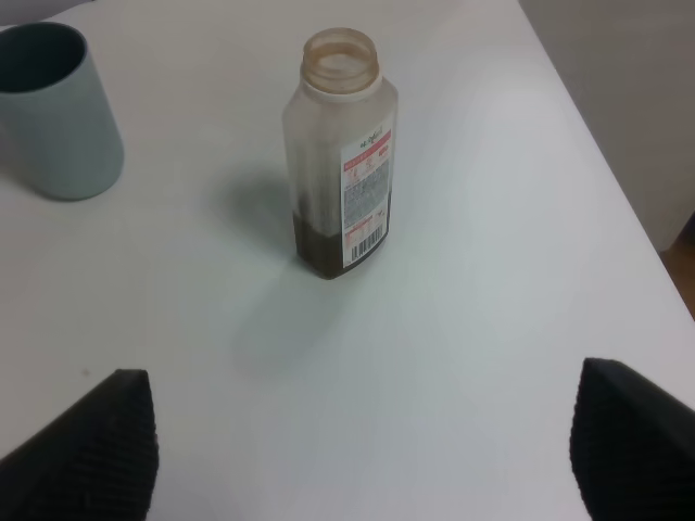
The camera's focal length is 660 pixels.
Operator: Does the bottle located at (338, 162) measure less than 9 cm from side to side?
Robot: Yes
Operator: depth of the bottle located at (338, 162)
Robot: 33.9 cm
